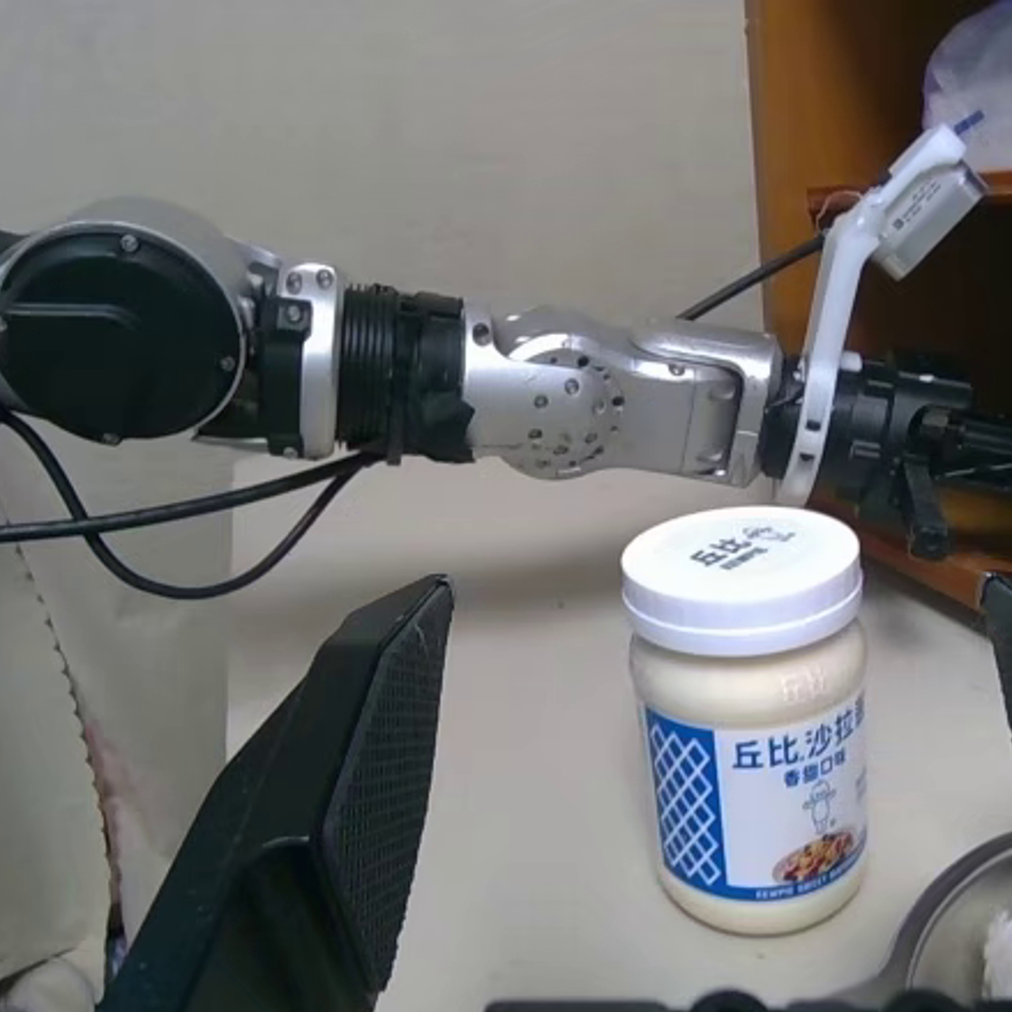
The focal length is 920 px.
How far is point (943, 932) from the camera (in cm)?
18.5
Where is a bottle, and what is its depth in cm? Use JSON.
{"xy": [741, 598], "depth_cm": 20.0}
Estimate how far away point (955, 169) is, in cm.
29.0
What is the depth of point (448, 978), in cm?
23.1
